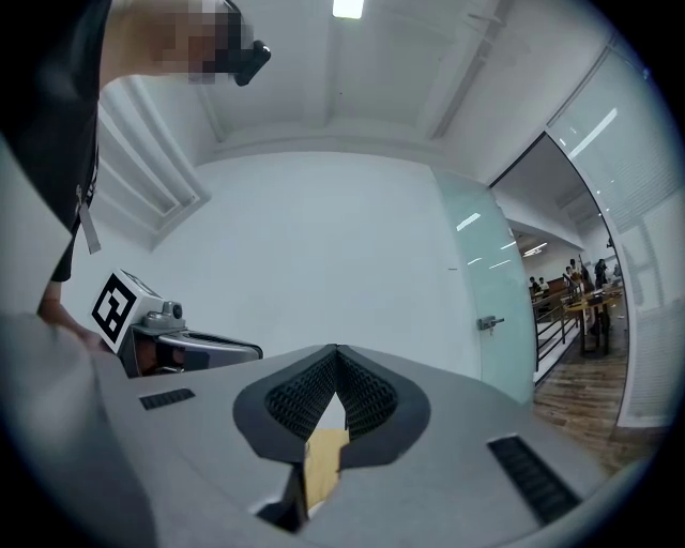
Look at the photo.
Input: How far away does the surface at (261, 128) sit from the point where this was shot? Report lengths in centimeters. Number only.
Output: 143.3
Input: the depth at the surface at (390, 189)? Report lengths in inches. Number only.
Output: 45.5
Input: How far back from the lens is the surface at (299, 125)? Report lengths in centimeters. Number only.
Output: 149.3
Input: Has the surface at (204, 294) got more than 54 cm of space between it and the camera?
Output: Yes.
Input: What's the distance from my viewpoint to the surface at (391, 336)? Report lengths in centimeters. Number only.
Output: 84.4
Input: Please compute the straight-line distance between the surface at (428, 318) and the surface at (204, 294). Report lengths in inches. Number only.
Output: 53.8
